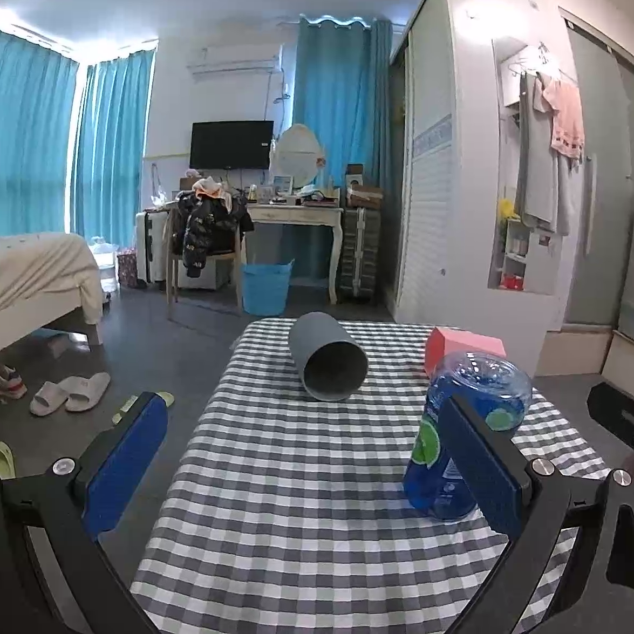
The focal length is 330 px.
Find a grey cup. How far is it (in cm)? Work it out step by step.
Pixel: (329, 356)
Endpoints: (294, 322), (353, 393)
Size in pixels = √((353 - 294)² + (393 - 322)²) = 92 px
True size ≈ 10.9 cm
Distance from the camera = focal length × true size / size in pixels = 330 × 10.9 / 92 = 39.1 cm
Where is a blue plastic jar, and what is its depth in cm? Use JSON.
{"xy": [442, 476], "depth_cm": 17.6}
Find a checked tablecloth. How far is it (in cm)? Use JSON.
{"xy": [293, 499], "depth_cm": 21.1}
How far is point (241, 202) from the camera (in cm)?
189.3
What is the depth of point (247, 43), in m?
2.351
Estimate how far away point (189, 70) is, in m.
2.433
